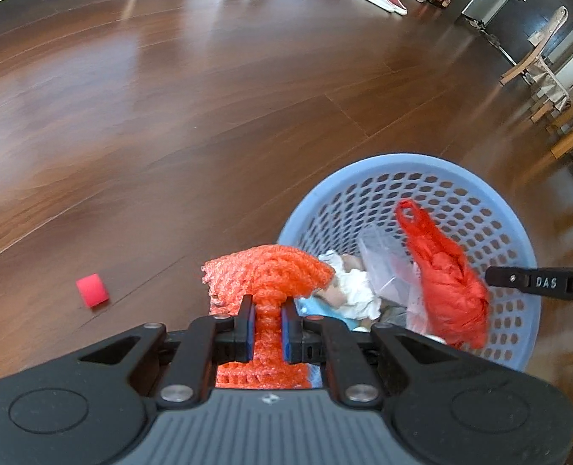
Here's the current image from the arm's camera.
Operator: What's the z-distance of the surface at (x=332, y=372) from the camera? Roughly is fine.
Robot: 7 cm or so.
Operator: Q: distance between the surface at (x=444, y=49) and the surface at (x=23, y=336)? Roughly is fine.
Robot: About 190 cm, straight-line.
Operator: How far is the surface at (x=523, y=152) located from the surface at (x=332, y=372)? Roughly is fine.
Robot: They're about 160 cm apart.
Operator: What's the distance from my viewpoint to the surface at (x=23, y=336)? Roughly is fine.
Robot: 26 cm, roughly.
